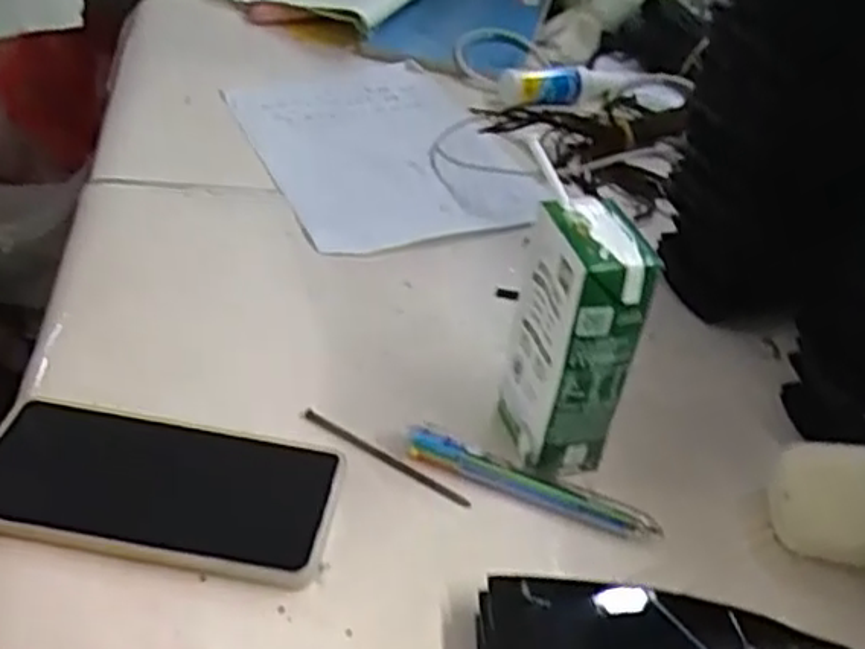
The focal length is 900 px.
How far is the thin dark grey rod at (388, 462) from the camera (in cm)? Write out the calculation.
Endpoints: (304, 410), (470, 506)
Real size ≈ 9.6 cm
Size in pixels = √((470 - 304)² + (506 - 410)²) = 192 px
Depth = focal length × real size / size in pixels = 900 × 9.6 / 192 = 45.0 cm
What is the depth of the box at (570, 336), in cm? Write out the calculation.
Endpoints: (609, 201), (536, 470)
Real size ≈ 13.4 cm
Size in pixels = √((609 - 536)² + (470 - 201)²) = 279 px
Depth = focal length × real size / size in pixels = 900 × 13.4 / 279 = 43.2 cm
